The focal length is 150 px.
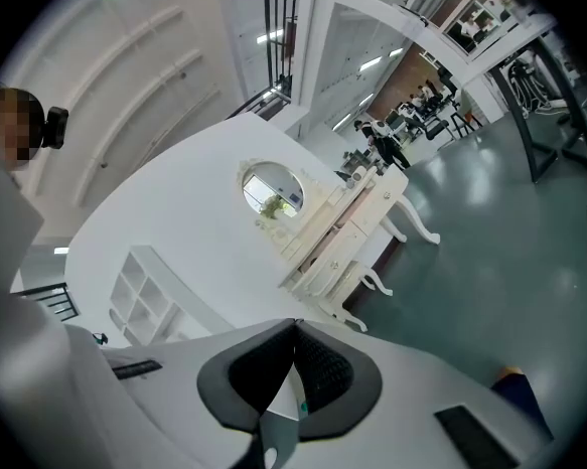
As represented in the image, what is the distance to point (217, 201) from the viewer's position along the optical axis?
3.949 feet

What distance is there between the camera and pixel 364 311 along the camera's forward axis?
3.489 feet

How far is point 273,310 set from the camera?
120.7cm

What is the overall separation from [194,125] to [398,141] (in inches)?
265.30

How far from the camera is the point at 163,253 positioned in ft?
3.839

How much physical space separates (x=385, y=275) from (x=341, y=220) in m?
0.718

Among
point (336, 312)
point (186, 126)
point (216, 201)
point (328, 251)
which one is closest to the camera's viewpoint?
point (328, 251)

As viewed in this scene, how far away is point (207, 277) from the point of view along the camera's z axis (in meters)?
1.190

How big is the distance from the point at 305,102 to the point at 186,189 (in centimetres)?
312.2

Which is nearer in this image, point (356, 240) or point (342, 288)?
point (356, 240)

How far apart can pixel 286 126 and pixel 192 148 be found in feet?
7.624

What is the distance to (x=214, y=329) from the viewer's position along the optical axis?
3.293 feet

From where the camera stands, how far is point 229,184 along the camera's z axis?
3.971 feet

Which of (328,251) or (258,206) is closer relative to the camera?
(328,251)

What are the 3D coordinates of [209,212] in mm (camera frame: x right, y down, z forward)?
(-711, -189, 1200)

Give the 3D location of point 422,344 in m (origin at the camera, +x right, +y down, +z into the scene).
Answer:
(0.660, 0.558, 0.518)

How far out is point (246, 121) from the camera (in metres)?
1.266

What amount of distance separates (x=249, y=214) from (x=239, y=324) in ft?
3.195

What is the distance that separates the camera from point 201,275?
1.188m

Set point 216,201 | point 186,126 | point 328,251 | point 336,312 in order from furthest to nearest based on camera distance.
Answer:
1. point 186,126
2. point 216,201
3. point 336,312
4. point 328,251

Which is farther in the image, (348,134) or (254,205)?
(348,134)

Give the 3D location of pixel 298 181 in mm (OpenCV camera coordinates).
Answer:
(42, -449, 1251)

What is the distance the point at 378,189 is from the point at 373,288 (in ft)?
2.991
